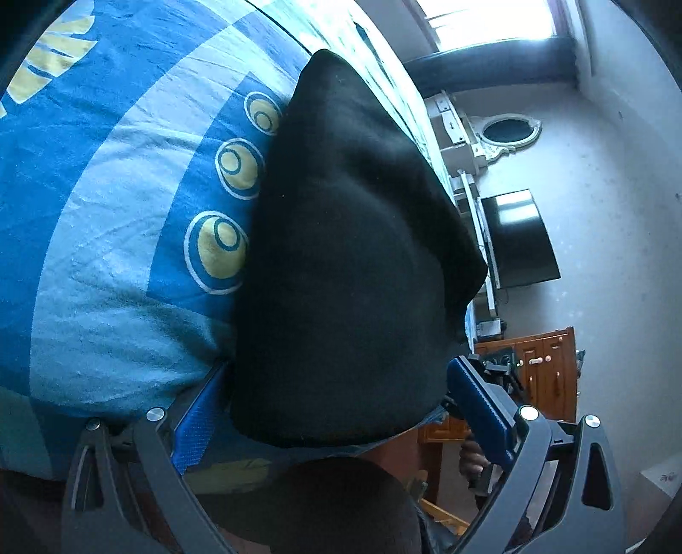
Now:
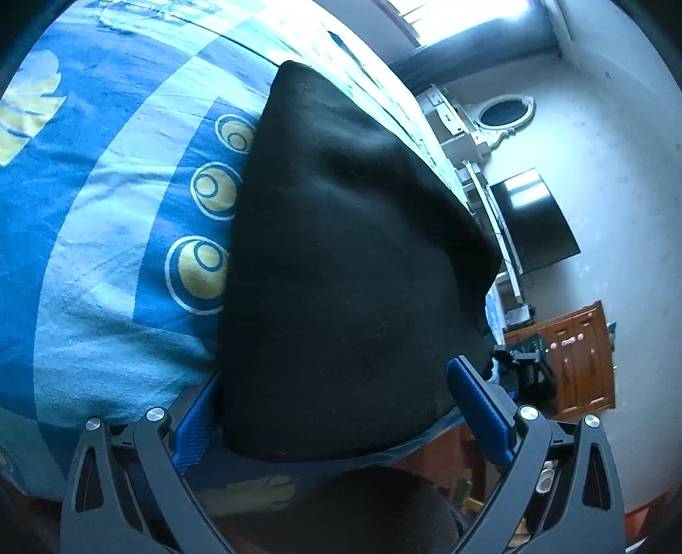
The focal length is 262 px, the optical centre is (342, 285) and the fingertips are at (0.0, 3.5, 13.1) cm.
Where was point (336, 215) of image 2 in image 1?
[353, 214]
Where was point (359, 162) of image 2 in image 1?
[378, 163]
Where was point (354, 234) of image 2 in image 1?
[365, 233]
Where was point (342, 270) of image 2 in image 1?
[352, 264]
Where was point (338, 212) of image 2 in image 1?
[355, 212]
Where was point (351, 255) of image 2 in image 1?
[361, 252]
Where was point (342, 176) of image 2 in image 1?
[361, 174]
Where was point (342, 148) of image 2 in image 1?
[366, 147]
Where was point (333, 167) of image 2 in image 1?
[356, 164]
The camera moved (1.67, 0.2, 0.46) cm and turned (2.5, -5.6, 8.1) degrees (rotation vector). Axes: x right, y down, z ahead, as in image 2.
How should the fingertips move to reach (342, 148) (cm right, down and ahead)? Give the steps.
Same point in image 1: (366, 147)
Lens distortion: large, but it mostly cancels out here
Corrected for the turn = (366, 147) rotated by (-2.5, 5.6, -8.1) degrees = (372, 156)
Shift in x = 372 - 342 = 30 px
Pixels from centre = 372 - 342 = 30 px
Depth = (focal length · move right - pixels from centre · move ahead) / shift = (262 · 1.67 - 30 · 0.46) / 30 = (437.54 - 13.8) / 30 = 423.74 / 30 = 14.1 cm
Right of the camera ≈ 0.0 cm
Down from the camera ≈ -8.1 cm
From the fingertips = (right, down, depth) - fingertips = (0.0, -8.1, 14.1) - (0.0, 3.5, 13.1) = (0.0, -11.6, 1.0) cm
Would closing now pinch that exact spot? no
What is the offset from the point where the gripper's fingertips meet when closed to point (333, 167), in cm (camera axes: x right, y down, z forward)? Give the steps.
Same point in image 1: (356, 164)
Lens distortion: small
Corrected for the turn = (356, 164) rotated by (-2.5, 5.6, -8.1) degrees = (365, 174)
Shift in x = 365 - 333 = 32 px
Pixels from centre = 365 - 342 = 23 px
Depth = (focal length · move right - pixels from centre · move ahead) / shift = (262 · 1.67 - 23 · 0.46) / 32 = (437.54 - 10.58) / 32 = 426.96 / 32 = 13.3 cm
Right of the camera ≈ -0.5 cm
Down from the camera ≈ -6.5 cm
From the fingertips = (right, down, depth) - fingertips = (-0.5, -6.5, 13.3) - (0.0, 3.5, 13.1) = (-0.5, -10.0, 0.2) cm
Would closing now pinch that exact spot? no
